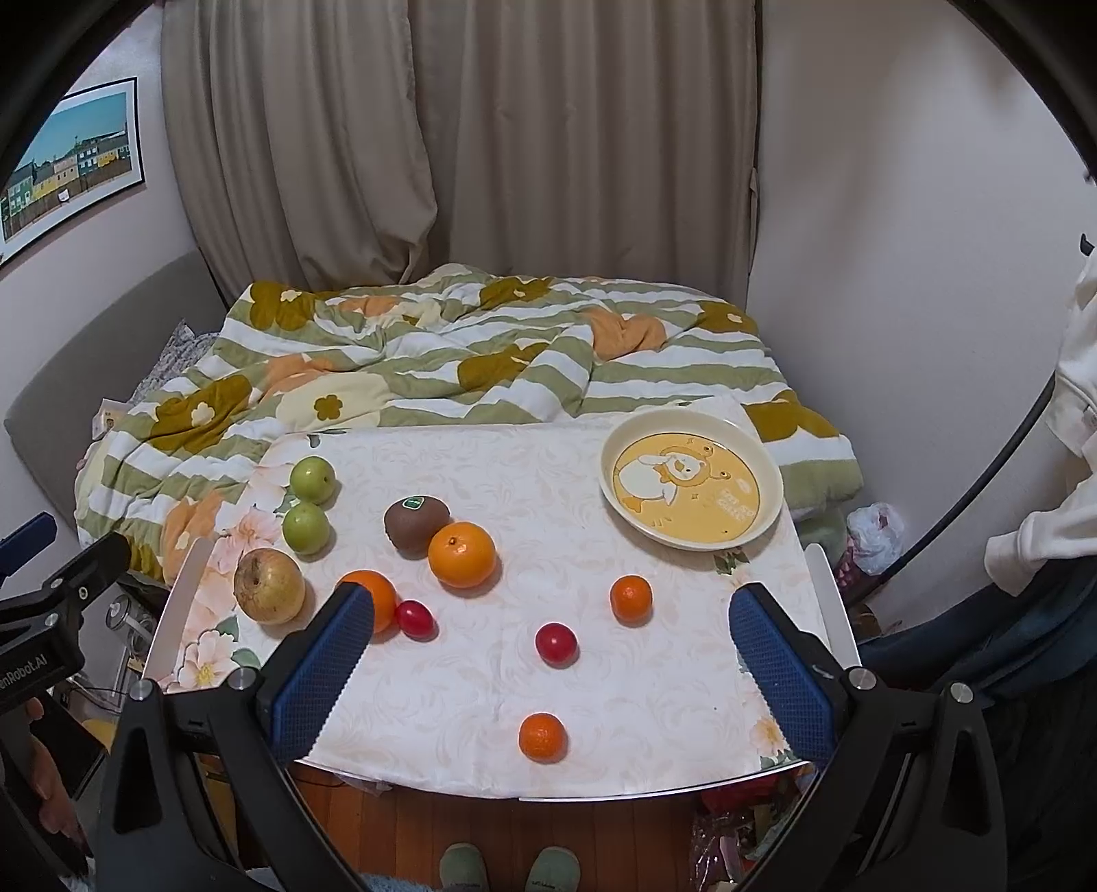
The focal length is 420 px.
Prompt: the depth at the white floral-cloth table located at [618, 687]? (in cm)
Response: 29.5

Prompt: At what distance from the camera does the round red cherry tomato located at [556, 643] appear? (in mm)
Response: 301

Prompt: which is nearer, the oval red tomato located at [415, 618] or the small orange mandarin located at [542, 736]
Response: small orange mandarin

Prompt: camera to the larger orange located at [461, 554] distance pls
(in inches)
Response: 13.2

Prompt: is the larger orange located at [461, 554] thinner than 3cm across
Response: Nope

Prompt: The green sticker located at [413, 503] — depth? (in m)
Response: 0.377

